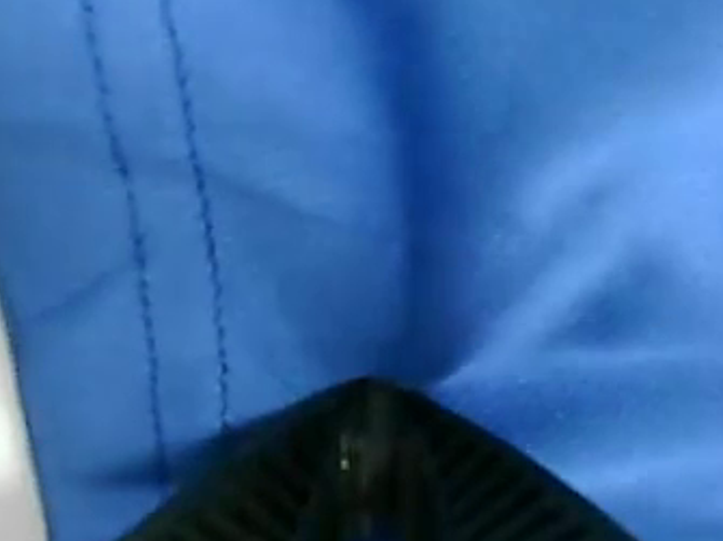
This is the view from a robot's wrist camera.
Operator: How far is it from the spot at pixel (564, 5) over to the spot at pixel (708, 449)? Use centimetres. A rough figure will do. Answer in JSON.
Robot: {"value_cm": 6}
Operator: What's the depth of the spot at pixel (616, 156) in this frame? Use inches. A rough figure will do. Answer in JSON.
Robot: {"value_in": 4}
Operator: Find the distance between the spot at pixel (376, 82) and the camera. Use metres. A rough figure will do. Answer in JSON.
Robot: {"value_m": 0.10}
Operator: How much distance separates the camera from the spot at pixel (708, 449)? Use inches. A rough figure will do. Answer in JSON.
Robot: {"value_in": 5}
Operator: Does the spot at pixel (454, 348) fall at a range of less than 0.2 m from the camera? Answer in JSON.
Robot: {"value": true}
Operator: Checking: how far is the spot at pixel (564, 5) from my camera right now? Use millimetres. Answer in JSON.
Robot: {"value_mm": 96}
